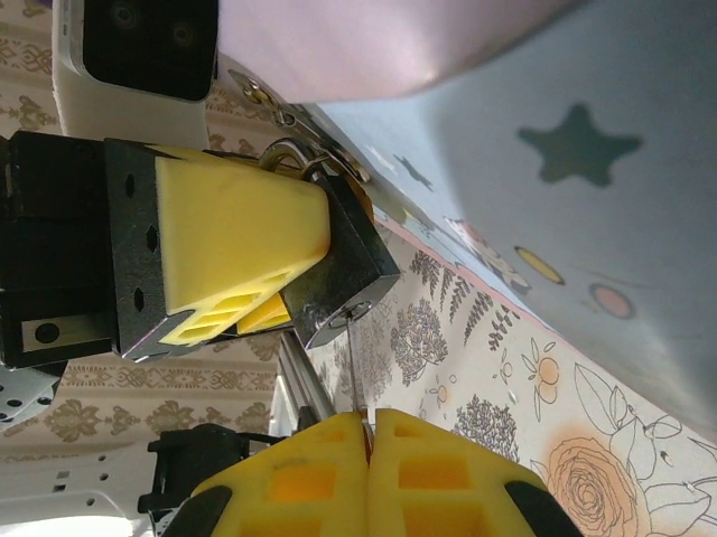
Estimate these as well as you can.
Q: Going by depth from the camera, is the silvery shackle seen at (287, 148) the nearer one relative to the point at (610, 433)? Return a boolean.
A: true
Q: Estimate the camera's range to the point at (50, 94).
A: 0.556 meters
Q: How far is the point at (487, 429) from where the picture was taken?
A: 0.201 meters
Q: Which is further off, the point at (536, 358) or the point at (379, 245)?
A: the point at (536, 358)
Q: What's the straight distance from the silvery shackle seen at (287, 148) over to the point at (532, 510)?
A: 0.090 meters
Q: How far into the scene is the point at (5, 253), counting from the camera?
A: 0.115 meters
